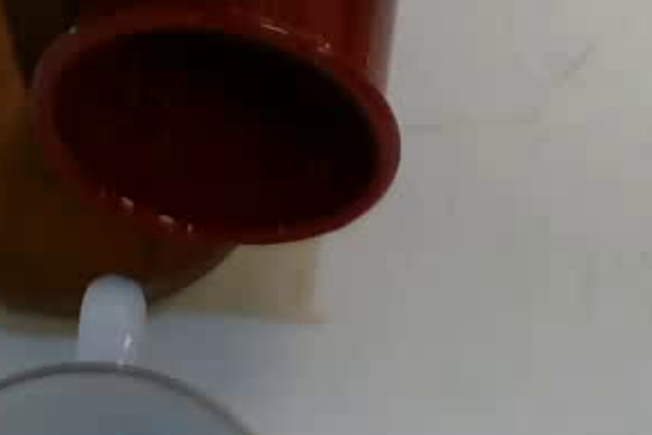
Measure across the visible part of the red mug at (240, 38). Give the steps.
Real size ≈ 8.5 cm
Edges: (67, 35), (391, 42)
Apparent size = √((391 - 67)² + (42 - 35)²) = 324 px
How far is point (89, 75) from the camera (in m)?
0.38
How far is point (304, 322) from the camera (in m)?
0.43
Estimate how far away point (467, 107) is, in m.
0.47
